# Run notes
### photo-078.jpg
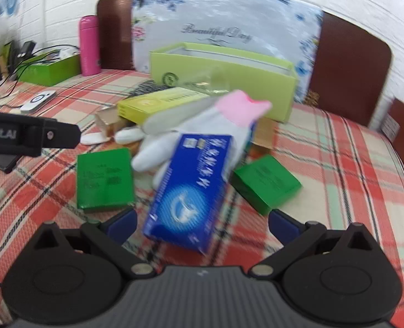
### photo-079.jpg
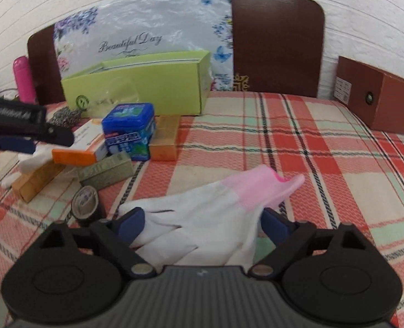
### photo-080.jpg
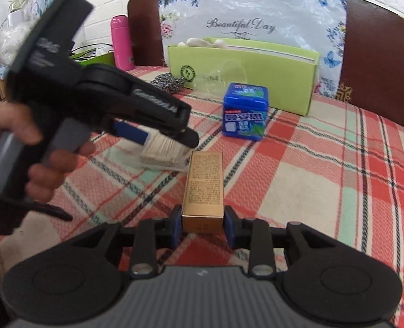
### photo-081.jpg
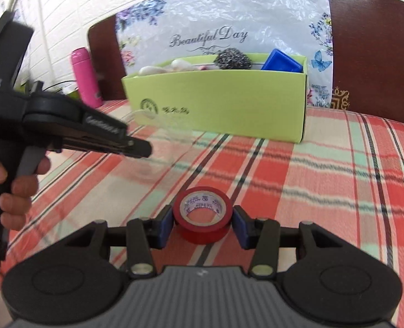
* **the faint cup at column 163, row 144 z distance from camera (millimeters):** 280
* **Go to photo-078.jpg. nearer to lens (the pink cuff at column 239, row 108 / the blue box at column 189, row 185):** blue box
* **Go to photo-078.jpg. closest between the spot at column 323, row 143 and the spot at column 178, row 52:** spot at column 323, row 143
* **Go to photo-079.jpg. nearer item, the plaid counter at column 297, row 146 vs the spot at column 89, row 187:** spot at column 89, row 187
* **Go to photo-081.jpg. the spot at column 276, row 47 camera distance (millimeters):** 305
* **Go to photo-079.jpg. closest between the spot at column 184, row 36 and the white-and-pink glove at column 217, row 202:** white-and-pink glove at column 217, row 202
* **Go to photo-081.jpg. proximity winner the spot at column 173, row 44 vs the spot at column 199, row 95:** spot at column 199, row 95
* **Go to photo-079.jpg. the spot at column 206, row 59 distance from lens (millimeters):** 351
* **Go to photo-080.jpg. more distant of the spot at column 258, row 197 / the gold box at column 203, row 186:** spot at column 258, row 197
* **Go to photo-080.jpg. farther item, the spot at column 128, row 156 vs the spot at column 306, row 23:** spot at column 306, row 23
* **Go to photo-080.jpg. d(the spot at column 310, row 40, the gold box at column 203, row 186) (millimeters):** 400
